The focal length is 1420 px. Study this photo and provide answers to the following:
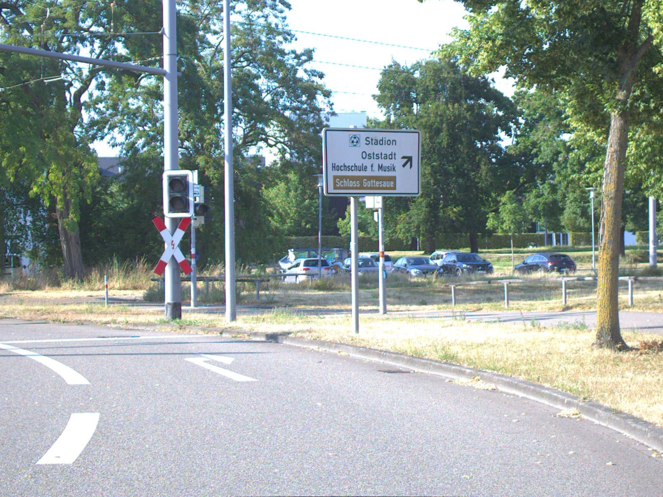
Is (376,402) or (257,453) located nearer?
(257,453)

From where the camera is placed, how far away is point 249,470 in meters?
9.64

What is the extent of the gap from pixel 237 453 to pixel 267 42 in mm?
48020

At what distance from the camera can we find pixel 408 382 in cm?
1641

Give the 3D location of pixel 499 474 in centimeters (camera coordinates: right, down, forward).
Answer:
(112, 150, 947)

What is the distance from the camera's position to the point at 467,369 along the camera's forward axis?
16683 millimetres

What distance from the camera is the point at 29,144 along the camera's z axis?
44.8 m

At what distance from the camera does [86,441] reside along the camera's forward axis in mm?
11063

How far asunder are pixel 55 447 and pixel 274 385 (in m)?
5.35

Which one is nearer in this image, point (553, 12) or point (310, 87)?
point (553, 12)

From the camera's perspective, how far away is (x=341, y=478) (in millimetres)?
9258

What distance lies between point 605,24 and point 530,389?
19.8 ft

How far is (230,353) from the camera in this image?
2119 cm

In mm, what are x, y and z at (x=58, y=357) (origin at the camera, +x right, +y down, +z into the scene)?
(-3894, 1550, 20293)

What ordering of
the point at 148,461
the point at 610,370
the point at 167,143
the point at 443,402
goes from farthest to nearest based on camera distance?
the point at 167,143 > the point at 610,370 > the point at 443,402 > the point at 148,461

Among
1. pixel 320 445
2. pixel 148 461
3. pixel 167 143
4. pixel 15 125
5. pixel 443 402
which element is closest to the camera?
pixel 148 461

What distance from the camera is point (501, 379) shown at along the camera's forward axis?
1543cm

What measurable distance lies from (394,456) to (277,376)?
7009mm

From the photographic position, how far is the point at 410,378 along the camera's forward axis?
1685cm

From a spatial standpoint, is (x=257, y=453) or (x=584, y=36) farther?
(x=584, y=36)

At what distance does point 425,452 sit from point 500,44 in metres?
9.27

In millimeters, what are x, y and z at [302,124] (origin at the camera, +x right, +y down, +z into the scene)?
(-1175, -5031, 58051)

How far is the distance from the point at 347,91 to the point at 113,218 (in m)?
11.2
